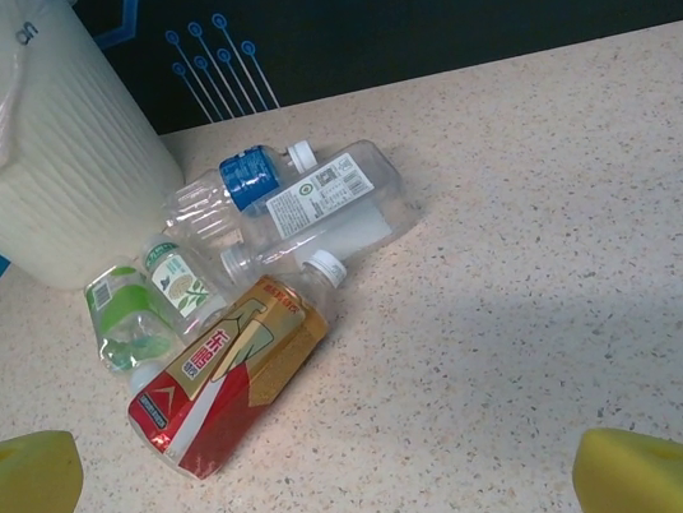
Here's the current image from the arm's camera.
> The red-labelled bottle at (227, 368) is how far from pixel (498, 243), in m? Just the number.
0.220
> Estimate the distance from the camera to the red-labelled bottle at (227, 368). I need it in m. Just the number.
0.321
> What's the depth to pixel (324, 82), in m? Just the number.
0.605
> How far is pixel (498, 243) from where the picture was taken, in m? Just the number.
0.384
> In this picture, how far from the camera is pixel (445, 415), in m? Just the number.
0.313
